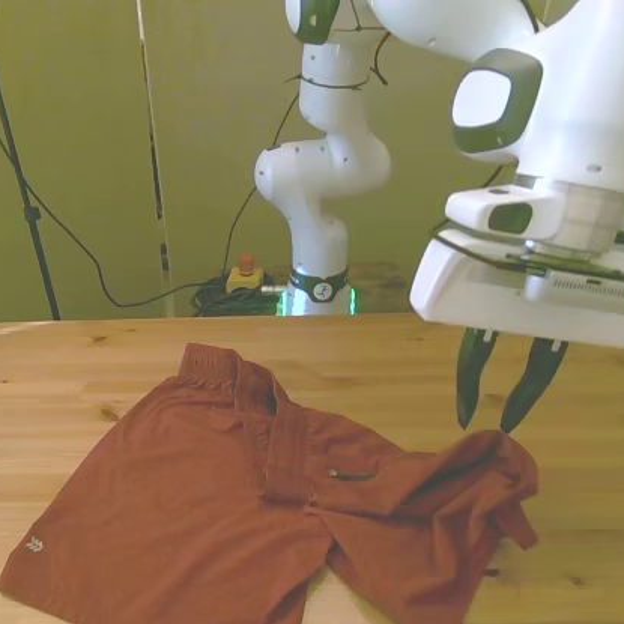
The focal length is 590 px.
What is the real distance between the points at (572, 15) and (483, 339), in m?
0.25
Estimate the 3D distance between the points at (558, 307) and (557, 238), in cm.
7.0
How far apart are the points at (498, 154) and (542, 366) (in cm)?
18.8
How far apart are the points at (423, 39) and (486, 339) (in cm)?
36.1
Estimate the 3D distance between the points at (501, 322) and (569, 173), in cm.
12.3
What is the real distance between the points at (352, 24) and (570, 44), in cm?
41.7
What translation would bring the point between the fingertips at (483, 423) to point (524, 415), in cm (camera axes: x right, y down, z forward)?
3.1, -0.8, -1.4
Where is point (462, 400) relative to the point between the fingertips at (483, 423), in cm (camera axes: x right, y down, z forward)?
-2.6, -2.2, -1.5
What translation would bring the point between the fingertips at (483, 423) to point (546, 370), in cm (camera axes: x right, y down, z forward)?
4.2, -5.0, -3.1
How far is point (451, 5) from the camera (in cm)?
60.7
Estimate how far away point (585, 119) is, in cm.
41.7
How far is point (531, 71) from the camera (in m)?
0.45
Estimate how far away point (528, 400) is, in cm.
52.7
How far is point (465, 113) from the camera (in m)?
0.51
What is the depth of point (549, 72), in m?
0.44
